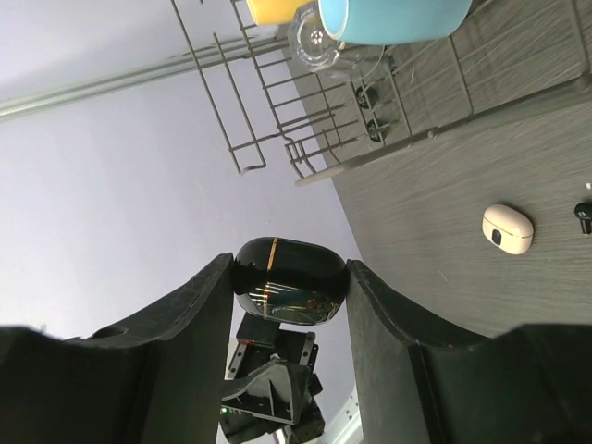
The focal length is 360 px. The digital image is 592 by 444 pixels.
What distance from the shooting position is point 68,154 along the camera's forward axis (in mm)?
816

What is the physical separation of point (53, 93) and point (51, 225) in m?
0.30

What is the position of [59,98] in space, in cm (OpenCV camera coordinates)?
(-53.5, -27.7, 80.6)

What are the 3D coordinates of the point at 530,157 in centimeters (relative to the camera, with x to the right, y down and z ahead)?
(21.4, -5.9, 33.0)

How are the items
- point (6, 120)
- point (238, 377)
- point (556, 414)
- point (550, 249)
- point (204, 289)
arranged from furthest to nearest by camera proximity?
point (6, 120) → point (238, 377) → point (550, 249) → point (204, 289) → point (556, 414)

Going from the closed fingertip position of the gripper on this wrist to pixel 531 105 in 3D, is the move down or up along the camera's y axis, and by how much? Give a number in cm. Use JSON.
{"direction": "up", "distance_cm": 6.5}

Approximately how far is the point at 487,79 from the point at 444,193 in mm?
162

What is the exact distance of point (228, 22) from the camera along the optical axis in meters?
0.82

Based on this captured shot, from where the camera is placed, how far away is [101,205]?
81.8 centimetres

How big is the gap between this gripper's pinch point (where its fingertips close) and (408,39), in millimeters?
249

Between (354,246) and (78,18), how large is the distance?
2.452 ft

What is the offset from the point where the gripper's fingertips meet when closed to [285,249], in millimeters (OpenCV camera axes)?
(-2, -8, -20)

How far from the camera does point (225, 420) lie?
16.95 inches

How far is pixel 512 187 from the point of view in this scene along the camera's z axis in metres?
0.36

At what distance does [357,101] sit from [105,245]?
63.7 cm

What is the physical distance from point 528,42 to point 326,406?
2.760 feet

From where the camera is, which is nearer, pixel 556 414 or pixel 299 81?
pixel 556 414

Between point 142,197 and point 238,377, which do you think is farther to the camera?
point 142,197

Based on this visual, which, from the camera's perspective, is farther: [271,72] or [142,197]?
[271,72]

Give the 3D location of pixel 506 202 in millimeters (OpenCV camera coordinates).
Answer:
(218, -20, 376)

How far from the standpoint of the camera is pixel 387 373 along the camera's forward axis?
7.6 centimetres

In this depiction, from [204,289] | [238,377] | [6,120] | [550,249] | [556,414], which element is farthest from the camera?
[6,120]

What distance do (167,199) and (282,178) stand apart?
0.914ft

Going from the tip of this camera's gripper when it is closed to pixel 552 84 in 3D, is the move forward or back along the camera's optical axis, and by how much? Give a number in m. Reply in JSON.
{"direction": "forward", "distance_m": 0.138}

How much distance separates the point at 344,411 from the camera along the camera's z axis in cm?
64.8

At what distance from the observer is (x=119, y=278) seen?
0.81 m

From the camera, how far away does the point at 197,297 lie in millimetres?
97
